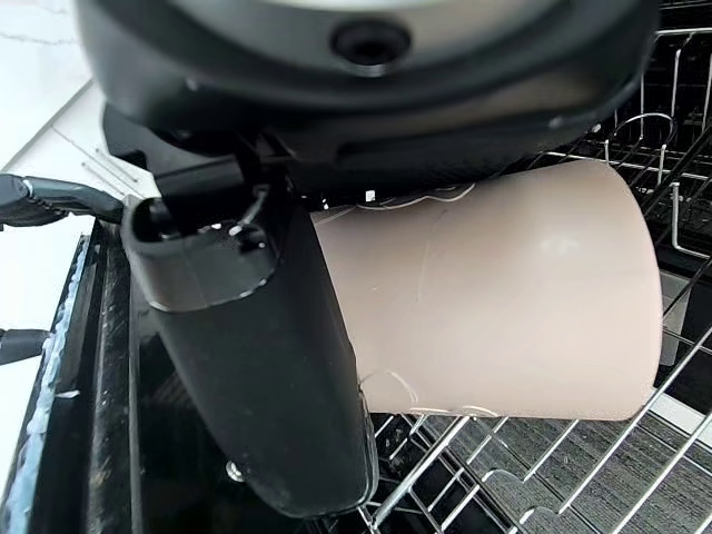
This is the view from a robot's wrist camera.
Question: How far off is the spot at pixel (342,343) from whoever took this picture? In cm, please. A rough figure will do. Return JSON.
Answer: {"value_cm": 7}

Question: how far away is the spot at pixel (644,265) from the camera in this shot
In cm, please. A rough figure will do. Return JSON.
Answer: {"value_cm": 8}

Question: For this image, is the spot at pixel (215,414) less than 4 centimetres away from the camera? Return JSON.
Answer: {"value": false}

Question: What's the 3D distance the spot at pixel (422,387) to the spot at pixel (306,352)? In cm, please. A rough figure will do. Return JSON.
Answer: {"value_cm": 5}

Question: The spot at pixel (395,199) — depth? In cm, please. A rough figure will do. Return JSON.
Answer: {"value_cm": 9}

Question: how far away is the spot at pixel (422,387) from the camera in this shot
In cm, please. A rough figure will do. Return JSON.
Answer: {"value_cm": 9}

